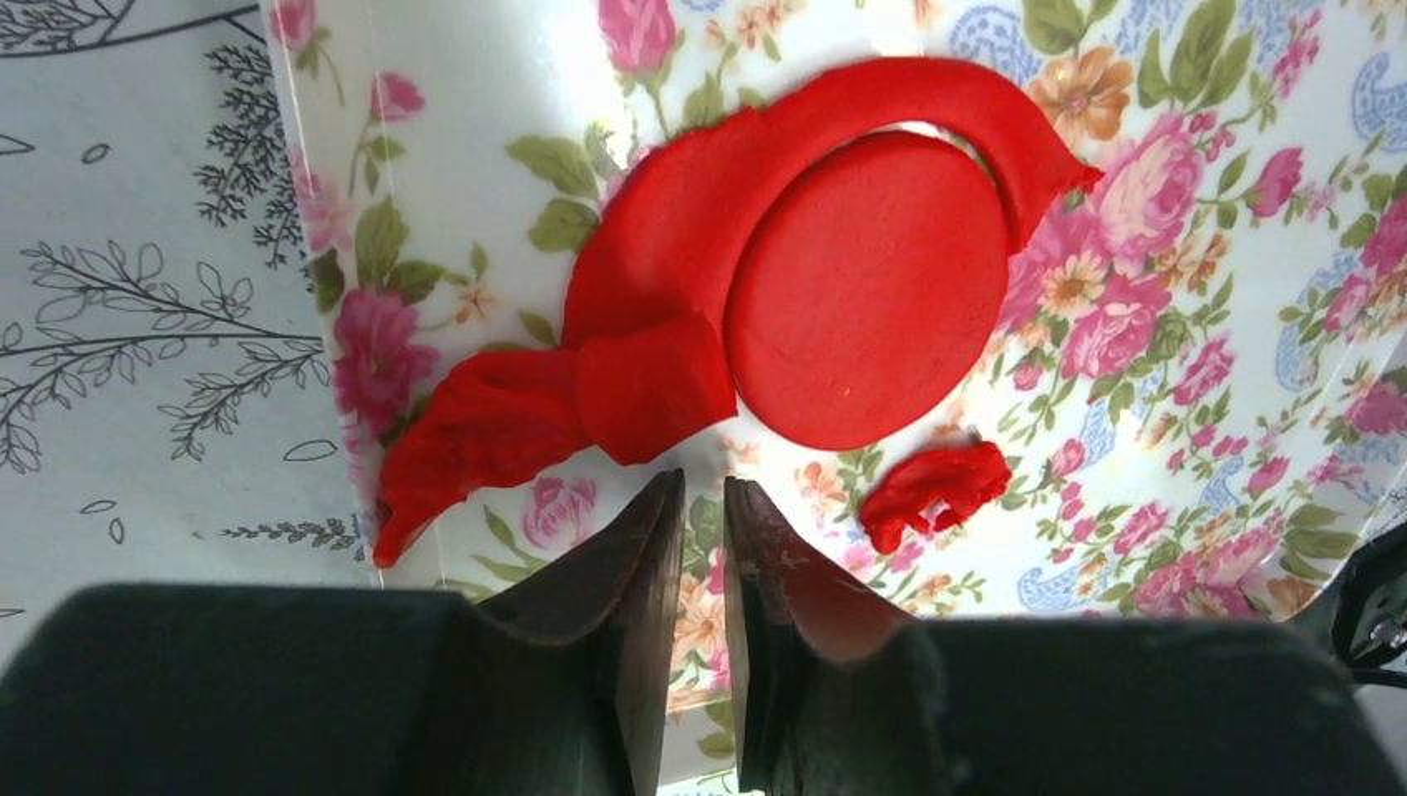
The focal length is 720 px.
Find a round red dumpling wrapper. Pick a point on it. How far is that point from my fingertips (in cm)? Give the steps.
Where the fingertips would meet: at (696, 495), depth ≈ 14.9 cm
Round red dumpling wrapper: at (866, 294), depth ≈ 13.8 cm
Ahead = object depth − fingertip depth = 13.8 − 14.9 = -1.1 cm
Right of the fingertips ≈ 3.3 cm
Down from the fingertips ≈ -4.0 cm
Total distance = √(ahead² + right² + down²) = √((-1.1)² + 3.3² + (-4.0)²) = 5.3 cm
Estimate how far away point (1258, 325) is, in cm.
18.9
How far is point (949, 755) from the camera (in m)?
0.03
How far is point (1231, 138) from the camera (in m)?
0.16
